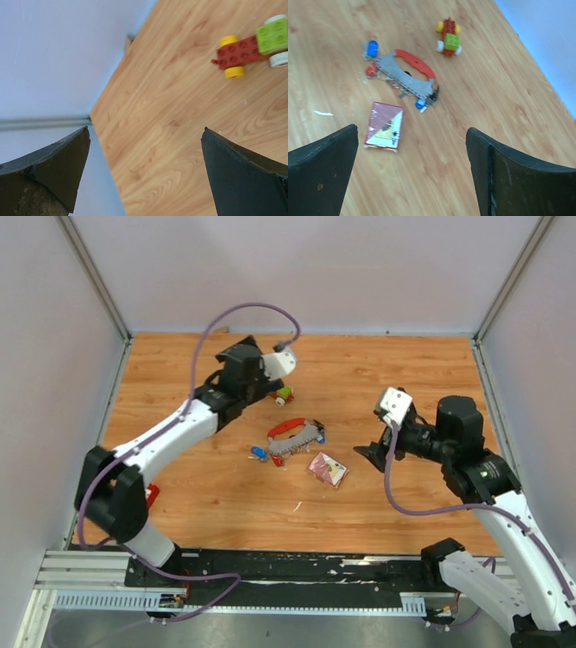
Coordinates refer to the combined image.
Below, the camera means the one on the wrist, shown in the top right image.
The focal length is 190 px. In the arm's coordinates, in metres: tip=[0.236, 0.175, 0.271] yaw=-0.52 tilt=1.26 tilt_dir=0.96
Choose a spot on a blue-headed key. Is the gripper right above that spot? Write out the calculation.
Blue-headed key: pixel (372, 47)
Going straight down, the gripper lands at: (381, 161)
Gap right in the image: about -0.040 m
Gap up in the image: about 0.255 m
Image right, in the arm's axes = (cos(yaw), sin(yaw)) = (cos(-0.52), sin(-0.52)) = (0.868, -0.497)
Image up, in the arm's axes = (-sin(yaw), cos(yaw)) = (0.497, 0.868)
Move = gap right * image right + gap up * image up = -0.040 * (0.868, -0.497) + 0.255 * (0.497, 0.868) = (0.092, 0.241) m
New position = tip + move = (0.236, 0.175) + (0.092, 0.241) = (0.328, 0.416) m
Distance to move = sqrt(0.092^2 + 0.241^2) = 0.258 m
Lined up (within 0.02 m)? 0.258 >= 0.02, so no
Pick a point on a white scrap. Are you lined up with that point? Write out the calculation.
White scrap: pixel (322, 113)
Going straight down, the gripper lands at: (381, 161)
Gap right in the image: about -0.122 m
Gap up in the image: about 0.088 m
Image right, in the arm's axes = (cos(yaw), sin(yaw)) = (cos(-0.52), sin(-0.52)) = (0.868, -0.497)
Image up, in the arm's axes = (-sin(yaw), cos(yaw)) = (0.497, 0.868)
Move = gap right * image right + gap up * image up = -0.122 * (0.868, -0.497) + 0.088 * (0.497, 0.868) = (-0.062, 0.137) m
New position = tip + move = (0.236, 0.175) + (-0.062, 0.137) = (0.174, 0.312) m
Distance to move = sqrt((-0.062)^2 + 0.137^2) = 0.150 m
Lined up (within 0.02 m)? 0.150 >= 0.02, so no
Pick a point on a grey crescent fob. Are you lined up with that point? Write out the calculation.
Grey crescent fob: pixel (405, 81)
Going straight down, the gripper lands at: (381, 161)
Gap right in the image: about 0.043 m
Gap up in the image: about 0.179 m
Image right, in the arm's axes = (cos(yaw), sin(yaw)) = (cos(-0.52), sin(-0.52)) = (0.868, -0.497)
Image up, in the arm's axes = (-sin(yaw), cos(yaw)) = (0.497, 0.868)
Move = gap right * image right + gap up * image up = 0.043 * (0.868, -0.497) + 0.179 * (0.497, 0.868) = (0.126, 0.134) m
New position = tip + move = (0.236, 0.175) + (0.126, 0.134) = (0.362, 0.309) m
Distance to move = sqrt(0.126^2 + 0.134^2) = 0.184 m
Lined up (within 0.02 m)? 0.184 >= 0.02, so no
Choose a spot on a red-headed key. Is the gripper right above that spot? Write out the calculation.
Red-headed key: pixel (372, 70)
Going straight down, the gripper lands at: (381, 161)
Gap right in the image: about -0.035 m
Gap up in the image: about 0.196 m
Image right, in the arm's axes = (cos(yaw), sin(yaw)) = (cos(-0.52), sin(-0.52)) = (0.868, -0.497)
Image up, in the arm's axes = (-sin(yaw), cos(yaw)) = (0.497, 0.868)
Move = gap right * image right + gap up * image up = -0.035 * (0.868, -0.497) + 0.196 * (0.497, 0.868) = (0.067, 0.188) m
New position = tip + move = (0.236, 0.175) + (0.067, 0.188) = (0.303, 0.363) m
Distance to move = sqrt(0.067^2 + 0.188^2) = 0.200 m
Lined up (within 0.02 m)? 0.200 >= 0.02, so no
